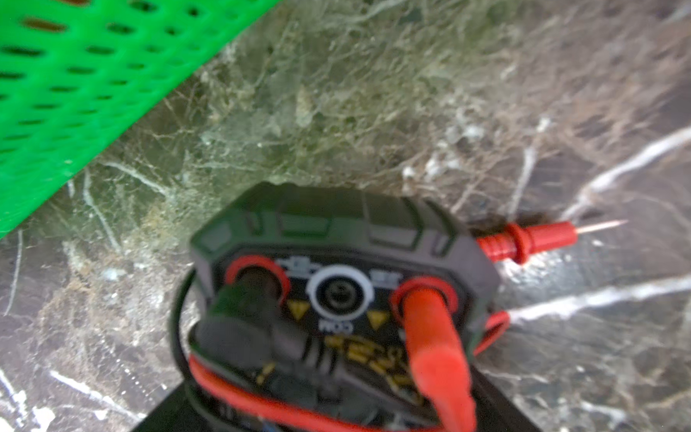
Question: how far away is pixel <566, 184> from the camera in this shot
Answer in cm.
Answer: 8.4

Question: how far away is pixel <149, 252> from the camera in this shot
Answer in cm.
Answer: 12.0

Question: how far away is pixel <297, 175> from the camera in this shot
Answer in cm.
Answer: 9.9

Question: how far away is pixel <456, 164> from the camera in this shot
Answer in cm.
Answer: 8.8

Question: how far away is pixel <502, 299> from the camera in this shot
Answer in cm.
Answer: 9.4

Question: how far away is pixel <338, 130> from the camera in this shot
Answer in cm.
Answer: 9.3

